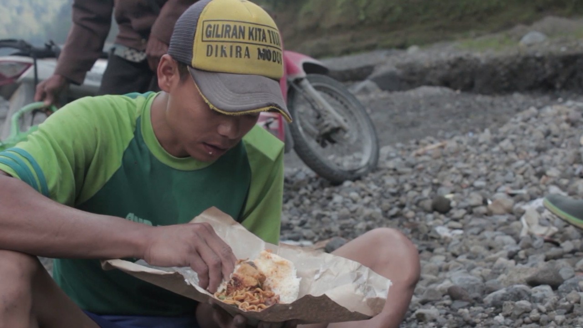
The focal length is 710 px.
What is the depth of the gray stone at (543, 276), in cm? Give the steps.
Endpoints: (528, 277), (564, 280)
Physical size ~ 15.6 cm
Size in pixels = sqrt((564 - 528)**2 + (280 - 277)**2) = 36 px
Depth = focal length * physical size / size in pixels = 710 * 15.6 / 36 = 307.7 cm
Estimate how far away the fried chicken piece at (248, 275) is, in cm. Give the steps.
Endpoints: (228, 281), (265, 281)
Physical size ~ 9.3 cm
Size in pixels = 265 - 228 = 37 px
Depth = focal length * physical size / size in pixels = 710 * 9.3 / 37 = 178.5 cm
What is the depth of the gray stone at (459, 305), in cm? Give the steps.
Endpoints: (450, 308), (469, 301)
Physical size ~ 8.1 cm
Size in pixels = sqrt((469 - 450)**2 + (308 - 301)**2) = 20 px
Depth = focal length * physical size / size in pixels = 710 * 8.1 / 20 = 287.6 cm
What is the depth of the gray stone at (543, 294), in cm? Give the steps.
Endpoints: (531, 293), (554, 293)
Physical size ~ 9.8 cm
Size in pixels = 554 - 531 = 23 px
Depth = focal length * physical size / size in pixels = 710 * 9.8 / 23 = 302.5 cm
